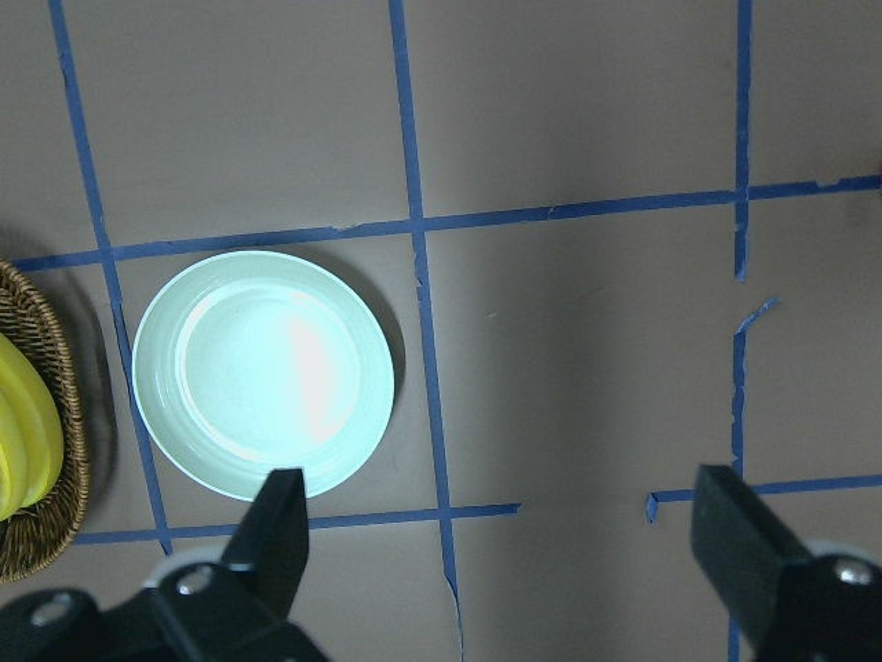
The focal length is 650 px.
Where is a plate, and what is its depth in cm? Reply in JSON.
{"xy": [262, 362], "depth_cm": 49.9}
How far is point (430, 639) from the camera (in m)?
0.557
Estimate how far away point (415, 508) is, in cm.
53.0
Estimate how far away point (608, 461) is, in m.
0.519
